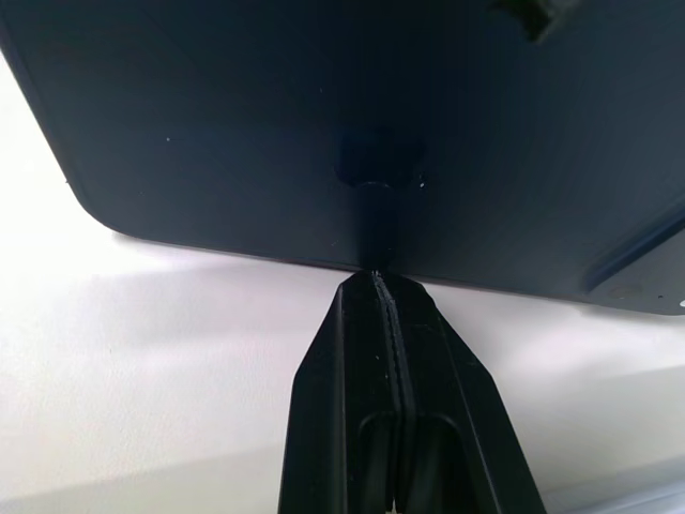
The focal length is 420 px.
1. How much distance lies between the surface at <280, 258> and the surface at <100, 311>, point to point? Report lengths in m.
roughly 0.042 metres
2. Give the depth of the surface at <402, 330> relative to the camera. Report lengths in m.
The camera is 0.068 metres from the surface at <402, 330>.
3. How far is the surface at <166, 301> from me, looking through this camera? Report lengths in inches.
About 3.8 inches from the camera.
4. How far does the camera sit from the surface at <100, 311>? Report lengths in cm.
Roughly 9.5 centimetres.
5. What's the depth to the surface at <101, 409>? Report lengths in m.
Looks like 0.089 metres.
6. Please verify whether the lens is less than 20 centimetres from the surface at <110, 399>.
Yes.
